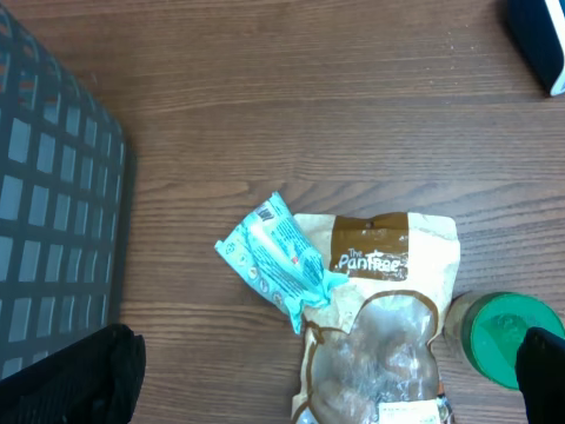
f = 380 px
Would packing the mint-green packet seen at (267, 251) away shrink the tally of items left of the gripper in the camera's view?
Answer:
Yes
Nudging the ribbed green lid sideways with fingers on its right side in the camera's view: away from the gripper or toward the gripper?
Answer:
Toward the gripper
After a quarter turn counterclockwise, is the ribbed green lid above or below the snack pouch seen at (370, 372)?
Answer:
Above
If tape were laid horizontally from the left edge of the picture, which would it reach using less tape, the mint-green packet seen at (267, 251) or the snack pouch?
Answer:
The mint-green packet
